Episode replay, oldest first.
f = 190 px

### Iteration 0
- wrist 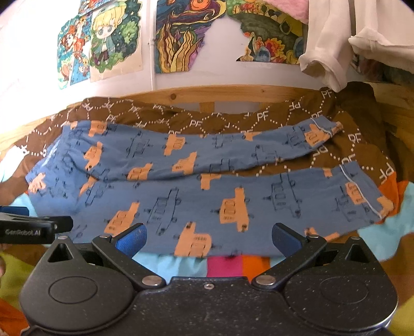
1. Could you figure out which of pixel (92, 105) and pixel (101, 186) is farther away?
pixel (92, 105)
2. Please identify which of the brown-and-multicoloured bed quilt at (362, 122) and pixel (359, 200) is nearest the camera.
pixel (359, 200)
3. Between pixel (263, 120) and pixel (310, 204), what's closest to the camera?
pixel (310, 204)

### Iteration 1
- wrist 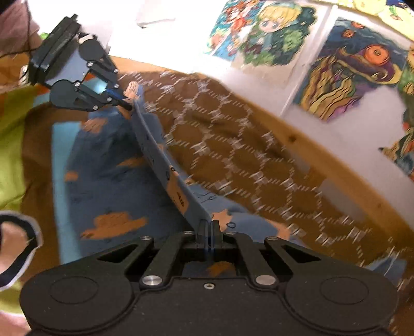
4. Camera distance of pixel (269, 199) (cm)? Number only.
37.6

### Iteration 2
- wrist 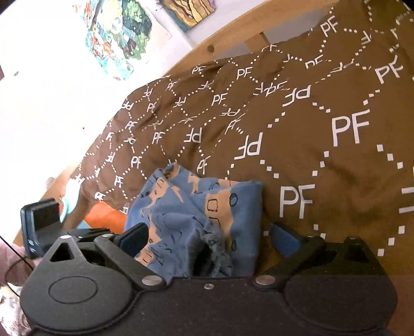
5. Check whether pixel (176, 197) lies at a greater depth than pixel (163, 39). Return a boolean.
false
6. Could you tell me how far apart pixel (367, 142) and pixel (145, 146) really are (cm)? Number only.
37.9
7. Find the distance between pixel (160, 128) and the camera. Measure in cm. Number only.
38.3
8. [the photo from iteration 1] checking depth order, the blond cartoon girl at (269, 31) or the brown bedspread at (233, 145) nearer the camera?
brown bedspread
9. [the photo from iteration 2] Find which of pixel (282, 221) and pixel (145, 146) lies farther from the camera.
pixel (145, 146)
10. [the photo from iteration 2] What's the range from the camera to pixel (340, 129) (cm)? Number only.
11.1
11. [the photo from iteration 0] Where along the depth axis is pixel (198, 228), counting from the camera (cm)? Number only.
25.4
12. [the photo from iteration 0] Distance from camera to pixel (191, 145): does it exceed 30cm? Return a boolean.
true
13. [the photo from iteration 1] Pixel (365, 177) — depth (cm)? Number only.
37.5
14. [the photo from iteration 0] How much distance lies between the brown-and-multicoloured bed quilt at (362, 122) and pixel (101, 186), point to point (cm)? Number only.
58.3
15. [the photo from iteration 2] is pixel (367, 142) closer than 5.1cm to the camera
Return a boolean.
false
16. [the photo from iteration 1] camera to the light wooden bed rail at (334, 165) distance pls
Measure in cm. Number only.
38.7
